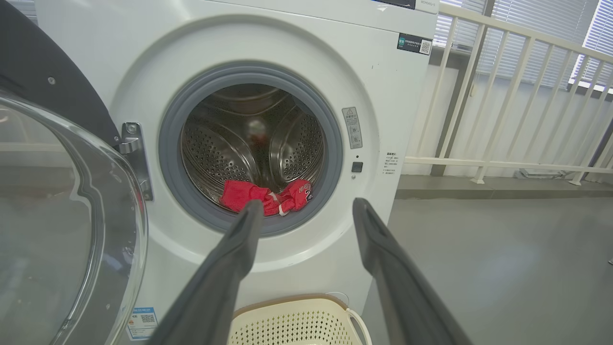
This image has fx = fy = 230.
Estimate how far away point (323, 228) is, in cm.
52.8
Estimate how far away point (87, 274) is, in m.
0.284
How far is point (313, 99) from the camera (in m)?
0.412
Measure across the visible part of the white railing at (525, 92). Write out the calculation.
True size: about 89.7 cm
Edges: (508, 168), (539, 32)
Size in the image = sqrt((539 - 508)^2 + (168 - 32)^2) = 139 px
